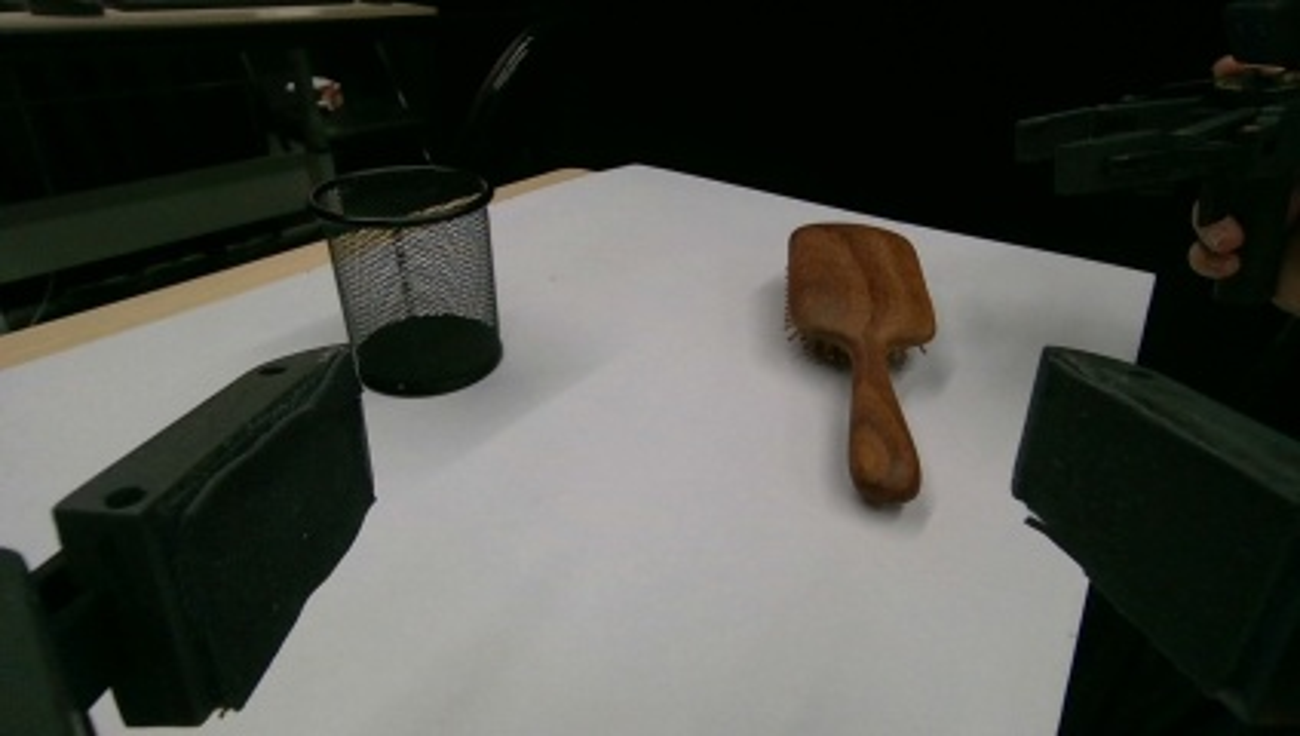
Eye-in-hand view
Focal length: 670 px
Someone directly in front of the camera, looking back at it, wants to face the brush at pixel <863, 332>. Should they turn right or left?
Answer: left
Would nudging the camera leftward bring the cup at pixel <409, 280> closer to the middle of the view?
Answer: yes
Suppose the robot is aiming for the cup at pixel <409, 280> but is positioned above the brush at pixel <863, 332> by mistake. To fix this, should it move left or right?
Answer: left
